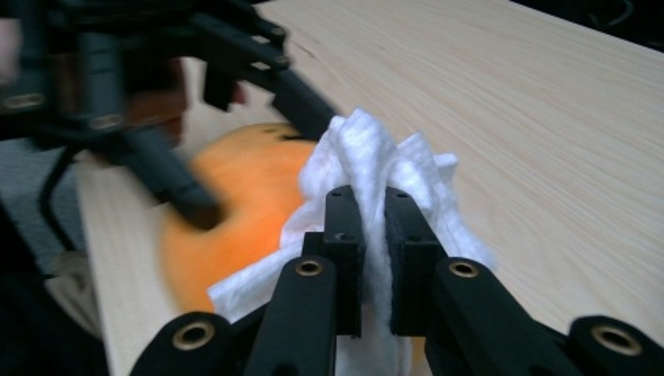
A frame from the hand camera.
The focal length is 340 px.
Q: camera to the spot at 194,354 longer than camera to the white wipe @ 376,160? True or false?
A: false
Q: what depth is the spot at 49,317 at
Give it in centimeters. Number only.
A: 27.4
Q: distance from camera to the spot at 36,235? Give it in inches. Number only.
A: 40.5
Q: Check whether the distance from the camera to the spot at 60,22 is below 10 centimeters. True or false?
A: false
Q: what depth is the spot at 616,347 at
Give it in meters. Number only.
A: 0.051
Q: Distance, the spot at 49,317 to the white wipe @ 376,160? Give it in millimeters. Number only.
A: 315
